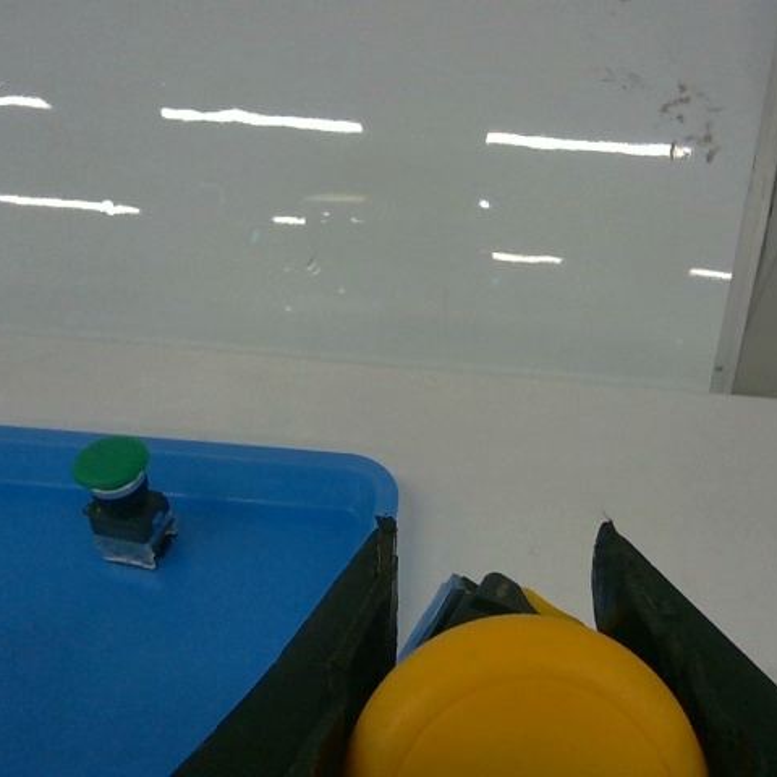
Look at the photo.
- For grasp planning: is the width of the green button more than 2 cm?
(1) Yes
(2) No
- 1
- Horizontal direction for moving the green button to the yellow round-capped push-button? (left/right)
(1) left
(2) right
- 2
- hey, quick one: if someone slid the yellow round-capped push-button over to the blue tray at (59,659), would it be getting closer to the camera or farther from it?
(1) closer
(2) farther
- 2
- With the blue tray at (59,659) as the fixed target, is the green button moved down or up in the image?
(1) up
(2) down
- 2
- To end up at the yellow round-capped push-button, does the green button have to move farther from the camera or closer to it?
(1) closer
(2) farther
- 1
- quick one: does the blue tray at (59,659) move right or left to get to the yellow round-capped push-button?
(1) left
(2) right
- 2
